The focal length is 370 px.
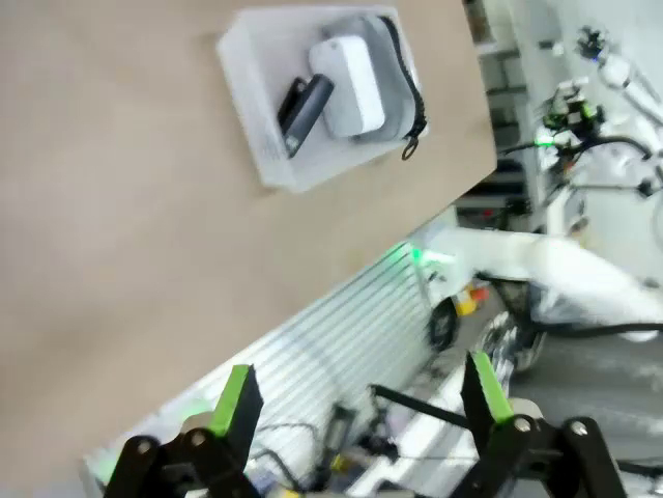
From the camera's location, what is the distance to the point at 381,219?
2.080 ft

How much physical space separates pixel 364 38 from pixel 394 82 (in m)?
0.076

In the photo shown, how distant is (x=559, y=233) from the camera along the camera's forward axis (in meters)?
2.108

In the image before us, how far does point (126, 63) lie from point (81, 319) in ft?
0.891

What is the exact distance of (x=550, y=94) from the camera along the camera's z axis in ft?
5.533

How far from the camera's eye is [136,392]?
36.7cm

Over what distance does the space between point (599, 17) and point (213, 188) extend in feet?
11.435

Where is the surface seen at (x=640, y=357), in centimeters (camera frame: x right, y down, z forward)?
(314.4, 94.2, 292.5)

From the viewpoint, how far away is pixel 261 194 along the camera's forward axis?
45.9 centimetres

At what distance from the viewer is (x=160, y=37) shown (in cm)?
33.1

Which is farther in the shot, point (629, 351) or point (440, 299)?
point (629, 351)

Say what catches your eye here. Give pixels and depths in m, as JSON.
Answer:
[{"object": "basket", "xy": [260, 136], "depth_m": 0.411}]

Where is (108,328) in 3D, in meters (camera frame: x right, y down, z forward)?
(-0.243, 0.065, 0.340)

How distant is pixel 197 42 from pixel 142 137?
0.135 m

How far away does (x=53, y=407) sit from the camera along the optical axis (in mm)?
295

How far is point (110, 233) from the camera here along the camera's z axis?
1.095ft

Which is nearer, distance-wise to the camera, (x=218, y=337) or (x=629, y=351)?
(x=218, y=337)

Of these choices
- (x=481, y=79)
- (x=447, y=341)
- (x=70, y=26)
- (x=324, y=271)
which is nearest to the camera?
(x=70, y=26)
